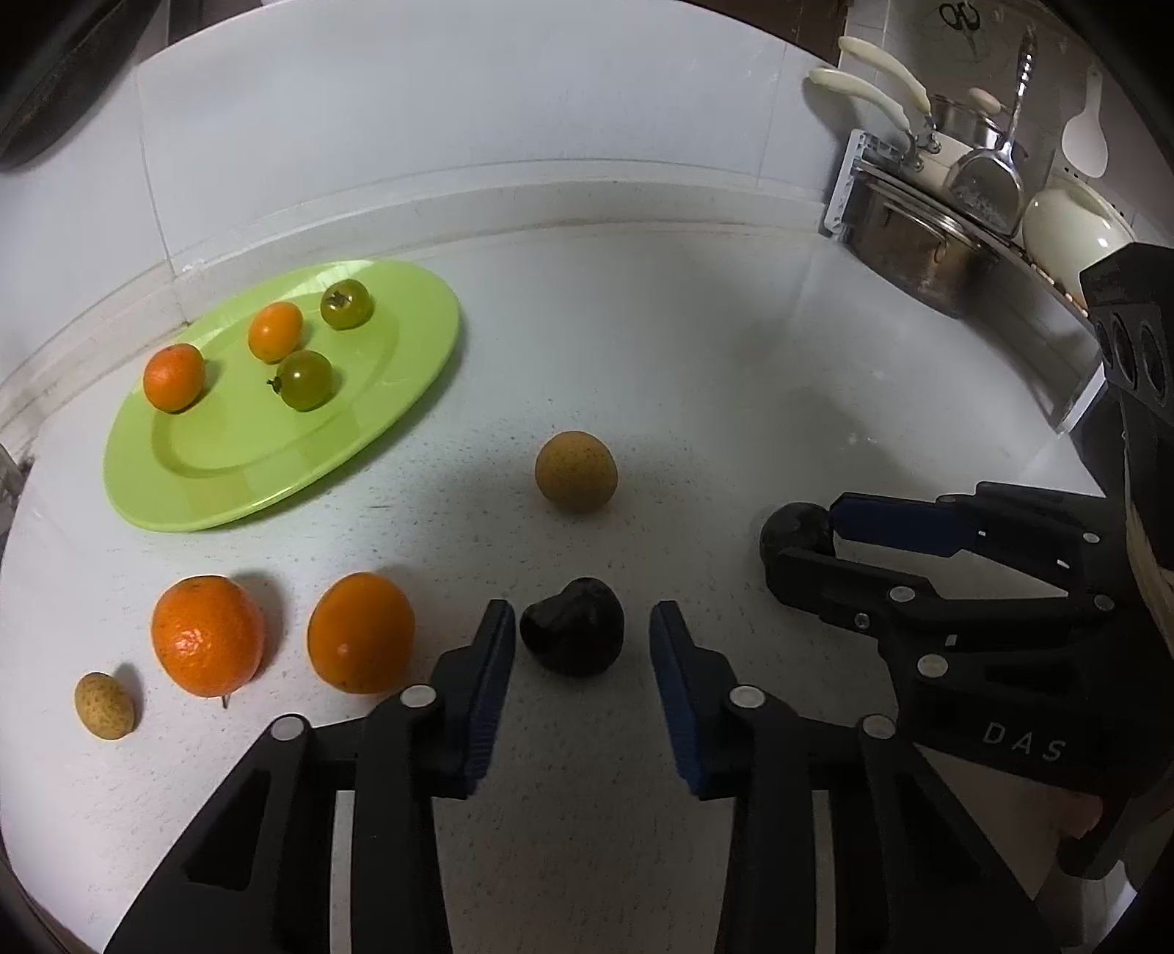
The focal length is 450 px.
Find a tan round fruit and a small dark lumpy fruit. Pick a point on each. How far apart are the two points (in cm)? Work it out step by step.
Tan round fruit: pixel (577, 475), depth ≈ 14.6 cm
Small dark lumpy fruit: pixel (572, 630), depth ≈ 11.1 cm
Difference across the image ≈ 4.1 cm
Depth difference = 14.6 - 11.1 = 3.5 cm
Distance = √(difference across the image² + depth difference²) = √(4.1² + 3.5²) = 5.4 cm
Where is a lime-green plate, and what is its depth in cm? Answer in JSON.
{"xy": [205, 465], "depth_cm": 15.2}
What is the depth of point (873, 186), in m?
0.344
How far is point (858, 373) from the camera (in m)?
0.243
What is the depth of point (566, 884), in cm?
8.6
